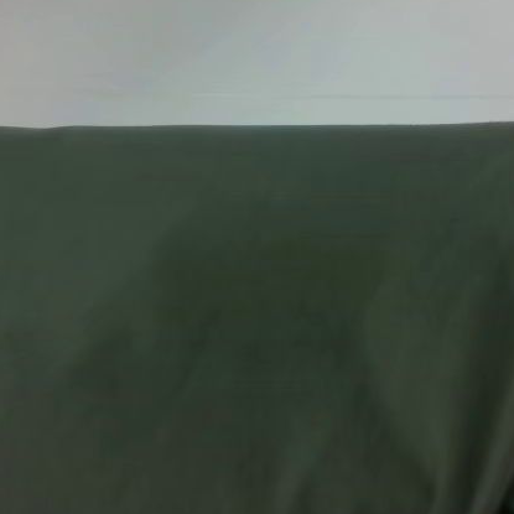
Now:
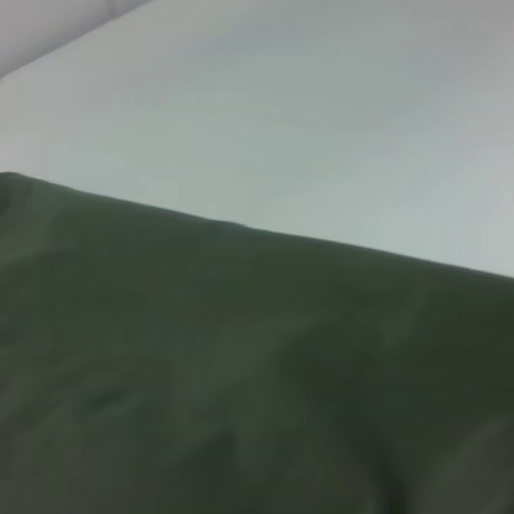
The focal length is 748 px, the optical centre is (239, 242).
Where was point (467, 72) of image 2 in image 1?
[237, 19]
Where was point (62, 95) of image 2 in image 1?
out of view
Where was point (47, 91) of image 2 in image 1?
out of view
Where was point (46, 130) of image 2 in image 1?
out of view
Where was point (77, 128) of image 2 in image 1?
out of view
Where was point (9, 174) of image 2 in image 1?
out of view
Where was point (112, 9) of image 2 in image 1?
out of view
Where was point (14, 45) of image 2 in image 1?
out of view
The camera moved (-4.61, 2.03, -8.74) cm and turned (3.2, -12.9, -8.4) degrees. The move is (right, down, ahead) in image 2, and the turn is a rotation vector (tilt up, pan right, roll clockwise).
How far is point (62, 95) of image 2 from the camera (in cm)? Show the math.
Match in image 1: out of view, so can't triangulate
Estimated depth ≈ 84.2 cm
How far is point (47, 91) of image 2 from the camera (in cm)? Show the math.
Match in image 1: out of view, so can't triangulate
Estimated depth ≈ 86.9 cm
